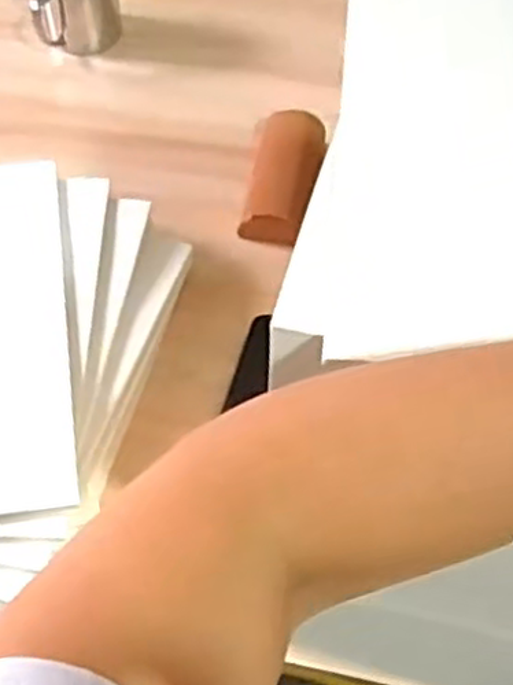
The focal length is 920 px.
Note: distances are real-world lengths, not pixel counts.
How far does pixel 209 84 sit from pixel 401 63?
2.213ft

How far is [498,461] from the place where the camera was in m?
0.282

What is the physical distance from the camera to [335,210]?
40.7cm

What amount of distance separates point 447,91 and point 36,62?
787 millimetres

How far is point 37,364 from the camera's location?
759mm

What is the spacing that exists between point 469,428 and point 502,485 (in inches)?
0.82

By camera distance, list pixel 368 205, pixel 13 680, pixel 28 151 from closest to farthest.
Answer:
pixel 13 680 → pixel 368 205 → pixel 28 151

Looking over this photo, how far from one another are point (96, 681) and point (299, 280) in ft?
0.692

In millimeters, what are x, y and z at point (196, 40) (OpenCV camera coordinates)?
(-71, -354, 1130)

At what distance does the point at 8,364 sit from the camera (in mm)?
761

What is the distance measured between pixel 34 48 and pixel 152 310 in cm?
48.4

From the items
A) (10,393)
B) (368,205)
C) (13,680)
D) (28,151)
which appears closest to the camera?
(13,680)

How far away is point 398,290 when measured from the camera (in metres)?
0.385

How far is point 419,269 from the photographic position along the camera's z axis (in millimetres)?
395

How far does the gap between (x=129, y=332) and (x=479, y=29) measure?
413 mm

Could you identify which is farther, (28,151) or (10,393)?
(28,151)

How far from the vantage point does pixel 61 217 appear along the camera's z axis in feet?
2.807

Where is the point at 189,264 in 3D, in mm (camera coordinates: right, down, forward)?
(-64, -73, 889)

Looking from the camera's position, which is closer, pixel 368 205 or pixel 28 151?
pixel 368 205

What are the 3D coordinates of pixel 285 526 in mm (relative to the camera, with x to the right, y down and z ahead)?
(9, 55, 270)

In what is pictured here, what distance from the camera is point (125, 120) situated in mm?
1090

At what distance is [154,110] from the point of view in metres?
1.095

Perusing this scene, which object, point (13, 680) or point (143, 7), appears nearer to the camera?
point (13, 680)
